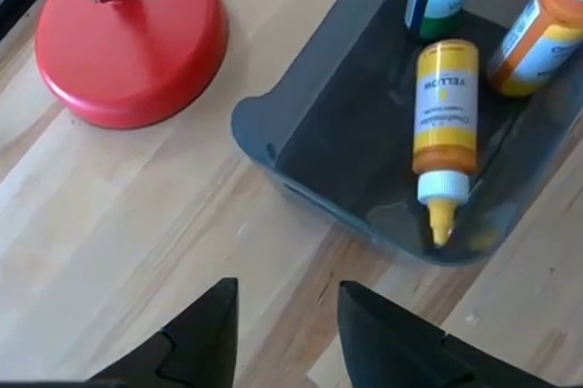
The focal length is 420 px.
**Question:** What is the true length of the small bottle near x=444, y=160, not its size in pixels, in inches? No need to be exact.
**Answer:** ~5 in

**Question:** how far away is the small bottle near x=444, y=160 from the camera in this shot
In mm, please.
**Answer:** ~237 mm

